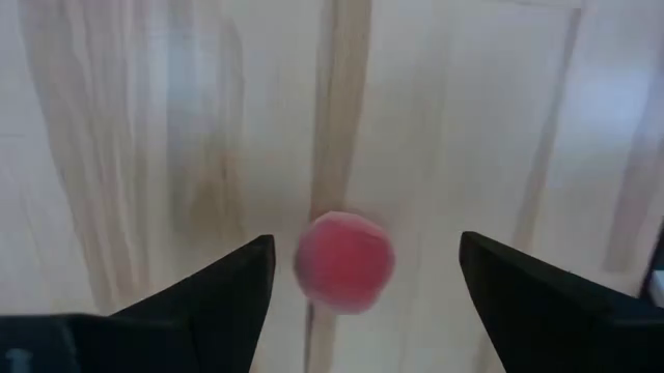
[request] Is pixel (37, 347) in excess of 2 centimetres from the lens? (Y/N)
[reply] Y
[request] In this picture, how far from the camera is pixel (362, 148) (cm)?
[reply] 11.8 centimetres
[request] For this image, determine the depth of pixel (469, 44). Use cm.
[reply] 11.2 centimetres
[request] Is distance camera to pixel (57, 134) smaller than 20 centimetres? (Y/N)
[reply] Y
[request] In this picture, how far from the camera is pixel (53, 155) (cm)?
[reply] 11.0 centimetres
